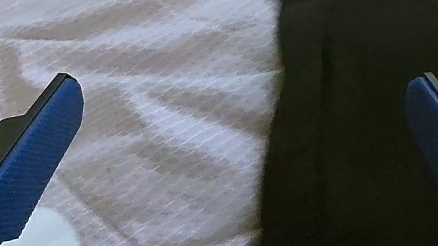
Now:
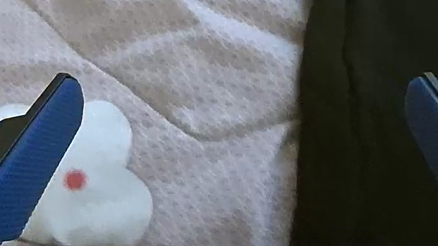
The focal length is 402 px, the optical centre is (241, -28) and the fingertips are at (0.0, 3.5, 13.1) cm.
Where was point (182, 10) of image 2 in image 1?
[130, 111]
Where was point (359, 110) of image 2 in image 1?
[329, 210]
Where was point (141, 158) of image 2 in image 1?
out of view
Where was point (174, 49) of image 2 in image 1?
[121, 157]
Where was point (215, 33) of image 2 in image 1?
[165, 138]
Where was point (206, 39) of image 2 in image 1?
[155, 145]
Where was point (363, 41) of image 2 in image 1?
[338, 134]
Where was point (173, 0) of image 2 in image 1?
[121, 99]
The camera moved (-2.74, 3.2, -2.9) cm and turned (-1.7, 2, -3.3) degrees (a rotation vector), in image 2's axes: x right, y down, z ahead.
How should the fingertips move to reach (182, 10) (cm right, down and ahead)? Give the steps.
In image 1: (130, 111)
Lens distortion: too large to triangulate
Depth ≈ 18.4 cm
Right of the camera = (x − centre x) × depth ÷ focal length = (182 − 241) × 18.4 ÷ 402 = -2.7 cm
Down from the camera = (y − centre y) × depth ÷ focal length = (10 − (-28)) × 18.4 ÷ 402 = 1.7 cm
Offset = (right, down, depth) − fingertips = (-2.7, 1.7, 18.4) − (0.0, 3.5, 13.1) = (-2.7, -1.8, 5.3) cm
If I closed now, would that point be between the fingertips? no
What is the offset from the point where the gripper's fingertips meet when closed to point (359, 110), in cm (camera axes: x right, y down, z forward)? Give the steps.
In image 1: (329, 210)
Lens distortion: too large to triangulate
Depth ≈ 15.7 cm
Right of the camera ≈ 5.0 cm
Down from the camera ≈ 5.8 cm
Offset = (right, down, depth) − fingertips = (5.0, 5.8, 15.7) − (0.0, 3.5, 13.1) = (5.0, 2.3, 2.6) cm
If I closed now, would that point be between the fingertips? no
